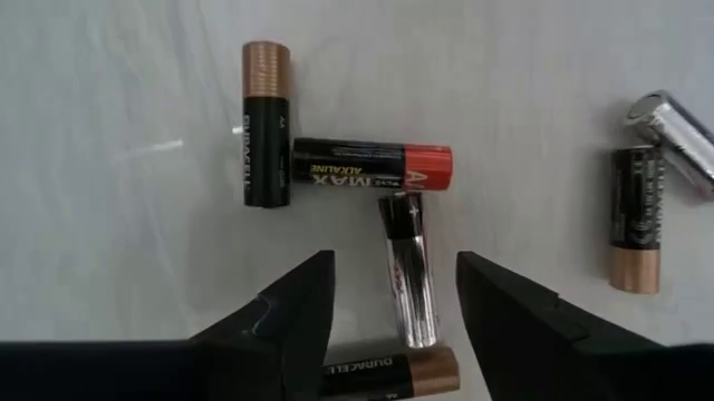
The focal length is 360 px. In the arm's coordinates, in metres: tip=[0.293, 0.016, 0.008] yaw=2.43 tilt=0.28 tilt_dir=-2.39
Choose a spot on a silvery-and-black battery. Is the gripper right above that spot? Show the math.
Silvery-and-black battery: at (407, 277)
Going straight down, the gripper lands at: (393, 260)
Gap right in the image ≈ 0.004 m
Gap up in the image ≈ -0.007 m
Image right, in the arm's axes = (cos(yaw), sin(yaw)) = (cos(2.43), sin(2.43)) = (-0.757, 0.653)
Image up, in the arm's axes = (-sin(yaw), cos(yaw)) = (-0.653, -0.757)
Move = gap right × image right + gap up × image up = 0.004 × (-0.757, 0.653) + (-0.007) × (-0.653, -0.757) = (0.002, 0.008) m
Target = tip + move = (0.293, 0.016) + (0.002, 0.008) = (0.295, 0.024) m
Length of the move = √(0.002² + 0.008²) = 0.008 m
Lined up (within 0.02 m)? 0.008 < 0.02, so yes
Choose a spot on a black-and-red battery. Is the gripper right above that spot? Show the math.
Black-and-red battery: at (374, 165)
Going straight down, the gripper lands at: (393, 260)
Gap right in the image ≈ -0.006 m
Gap up in the image ≈ 0.029 m
Image right, in the arm's axes = (cos(yaw), sin(yaw)) = (cos(2.43), sin(2.43)) = (-0.757, 0.653)
Image up, in the arm's axes = (-sin(yaw), cos(yaw)) = (-0.653, -0.757)
Move = gap right × image right + gap up × image up = -0.006 × (-0.757, 0.653) + 0.029 × (-0.653, -0.757) = (-0.014, -0.026) m
Target = tip + move = (0.293, 0.016) + (-0.014, -0.026) = (0.279, -0.010) m
Length of the move = √((-0.014)² + (-0.026)²) = 0.030 m
Lined up (within 0.02 m)? 0.030 ≥ 0.02, so no
